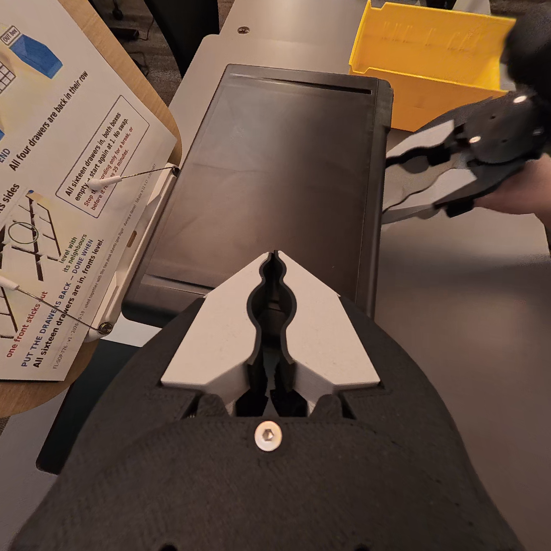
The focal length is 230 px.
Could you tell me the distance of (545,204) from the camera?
0.259 meters

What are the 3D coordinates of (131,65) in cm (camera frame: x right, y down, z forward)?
(-15.1, -22.2, 24.4)

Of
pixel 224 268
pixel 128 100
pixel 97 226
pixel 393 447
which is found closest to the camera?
pixel 393 447

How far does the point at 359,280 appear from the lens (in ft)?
0.493

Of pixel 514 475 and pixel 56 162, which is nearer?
pixel 56 162

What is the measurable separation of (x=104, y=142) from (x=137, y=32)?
246.9 centimetres

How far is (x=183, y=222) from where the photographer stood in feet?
0.549

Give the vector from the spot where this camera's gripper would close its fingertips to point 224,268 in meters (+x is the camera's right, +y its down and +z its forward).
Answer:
(-0.033, 0.010, 0.002)

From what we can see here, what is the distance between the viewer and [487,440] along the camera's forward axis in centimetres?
29.9

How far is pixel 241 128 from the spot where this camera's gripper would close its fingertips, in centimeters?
12.3

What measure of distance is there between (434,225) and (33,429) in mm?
681

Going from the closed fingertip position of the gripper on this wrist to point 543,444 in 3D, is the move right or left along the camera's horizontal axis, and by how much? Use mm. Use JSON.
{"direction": "right", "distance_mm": 345}

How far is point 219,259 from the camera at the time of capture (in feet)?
0.514

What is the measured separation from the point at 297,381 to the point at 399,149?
0.318 metres

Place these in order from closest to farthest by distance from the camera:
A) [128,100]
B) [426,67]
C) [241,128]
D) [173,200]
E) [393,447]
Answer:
[393,447] → [173,200] → [241,128] → [128,100] → [426,67]

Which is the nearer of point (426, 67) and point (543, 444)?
point (543, 444)

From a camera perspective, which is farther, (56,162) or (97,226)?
(97,226)

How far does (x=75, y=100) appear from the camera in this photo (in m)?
0.199

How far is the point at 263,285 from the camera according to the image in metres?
0.104

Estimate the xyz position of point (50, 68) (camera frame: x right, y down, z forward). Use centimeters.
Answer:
(-17.8, -16.3, 18.2)

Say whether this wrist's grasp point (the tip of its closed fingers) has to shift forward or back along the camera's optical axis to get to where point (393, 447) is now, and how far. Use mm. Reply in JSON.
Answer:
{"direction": "back", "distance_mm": 104}

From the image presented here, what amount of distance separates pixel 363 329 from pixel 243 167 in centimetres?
15.7

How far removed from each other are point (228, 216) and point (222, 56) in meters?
0.655

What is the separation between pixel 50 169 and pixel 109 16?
2.922 m

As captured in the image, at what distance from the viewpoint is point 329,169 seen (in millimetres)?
181

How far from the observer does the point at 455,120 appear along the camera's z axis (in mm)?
250

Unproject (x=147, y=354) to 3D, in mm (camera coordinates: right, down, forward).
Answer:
(-40, 25, 73)
